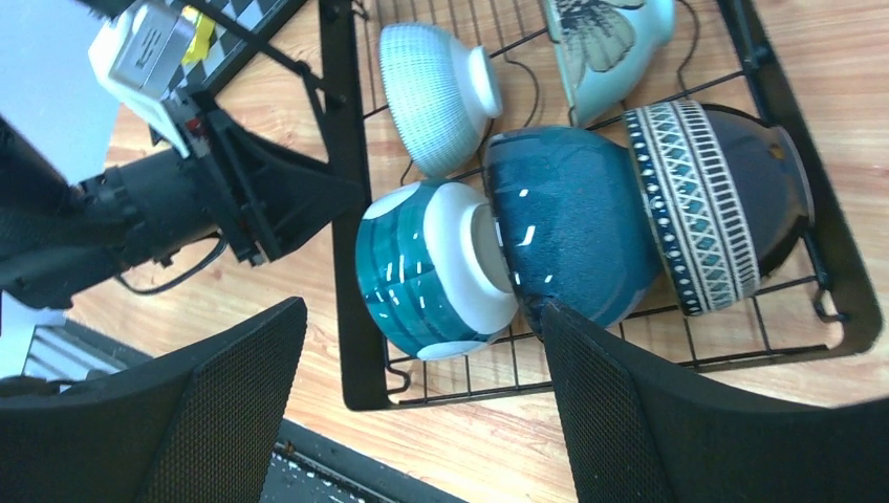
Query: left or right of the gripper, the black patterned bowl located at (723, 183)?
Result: right
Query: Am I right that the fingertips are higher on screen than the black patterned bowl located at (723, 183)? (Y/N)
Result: N
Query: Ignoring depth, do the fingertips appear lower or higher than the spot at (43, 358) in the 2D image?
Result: higher
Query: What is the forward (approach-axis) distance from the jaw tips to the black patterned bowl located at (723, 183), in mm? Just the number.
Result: 56
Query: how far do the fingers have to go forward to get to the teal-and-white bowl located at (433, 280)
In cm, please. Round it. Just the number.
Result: 4
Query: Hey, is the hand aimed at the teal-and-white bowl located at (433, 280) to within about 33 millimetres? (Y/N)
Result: N
